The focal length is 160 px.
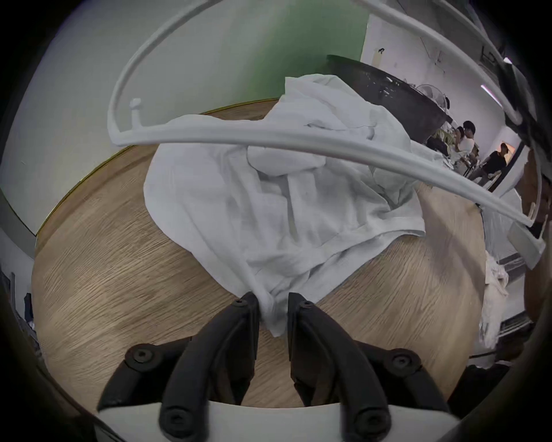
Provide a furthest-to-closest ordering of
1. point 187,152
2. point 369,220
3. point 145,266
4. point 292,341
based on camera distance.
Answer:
1. point 187,152
2. point 369,220
3. point 145,266
4. point 292,341

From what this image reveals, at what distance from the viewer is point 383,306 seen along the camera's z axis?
0.395 ft

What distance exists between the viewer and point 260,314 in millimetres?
101

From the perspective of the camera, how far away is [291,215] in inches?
5.85

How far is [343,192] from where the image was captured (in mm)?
163

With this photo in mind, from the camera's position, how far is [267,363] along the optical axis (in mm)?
91

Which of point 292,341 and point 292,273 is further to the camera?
point 292,273

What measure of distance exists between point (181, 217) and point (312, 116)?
19.3 cm

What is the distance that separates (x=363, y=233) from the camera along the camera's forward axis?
141 mm

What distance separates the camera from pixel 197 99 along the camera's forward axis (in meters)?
0.25

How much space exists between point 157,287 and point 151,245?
0.142 ft

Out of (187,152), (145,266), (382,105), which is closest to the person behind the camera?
(145,266)

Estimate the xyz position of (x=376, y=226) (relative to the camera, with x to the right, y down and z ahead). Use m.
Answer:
(0.101, 0.004, 0.146)

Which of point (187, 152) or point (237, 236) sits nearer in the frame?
point (237, 236)

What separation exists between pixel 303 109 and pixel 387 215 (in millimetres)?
170

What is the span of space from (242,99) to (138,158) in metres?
0.26

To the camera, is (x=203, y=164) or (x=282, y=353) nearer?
(x=282, y=353)

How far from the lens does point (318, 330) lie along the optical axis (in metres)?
0.06

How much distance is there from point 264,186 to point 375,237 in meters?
0.12

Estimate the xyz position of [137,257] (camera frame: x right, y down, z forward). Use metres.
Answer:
(-0.136, 0.035, 0.120)

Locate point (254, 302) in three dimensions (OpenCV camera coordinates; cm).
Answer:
(-1.3, 5.1, 9.4)

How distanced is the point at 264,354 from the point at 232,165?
0.592 feet

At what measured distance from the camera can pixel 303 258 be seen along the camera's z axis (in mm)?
127
